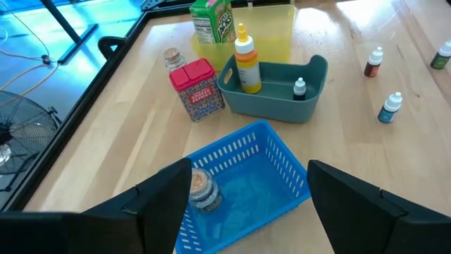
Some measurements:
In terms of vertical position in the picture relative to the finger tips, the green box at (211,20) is further up.
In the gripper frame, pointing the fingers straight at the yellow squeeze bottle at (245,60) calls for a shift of 2 centimeters right and 4 centimeters up.
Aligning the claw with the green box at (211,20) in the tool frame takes 4 centimeters left and 10 centimeters up.
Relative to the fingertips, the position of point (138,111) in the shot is higher.
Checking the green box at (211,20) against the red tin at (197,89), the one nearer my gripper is the red tin.
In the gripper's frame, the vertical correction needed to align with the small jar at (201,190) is 9 centimeters down.
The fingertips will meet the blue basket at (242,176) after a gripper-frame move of 1 centimeter right, 11 centimeters down and 17 centimeters forward.
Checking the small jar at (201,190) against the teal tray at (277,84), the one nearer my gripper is the small jar.
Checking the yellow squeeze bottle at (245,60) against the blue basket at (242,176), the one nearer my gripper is the blue basket.
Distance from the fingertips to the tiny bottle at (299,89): 26 centimeters.
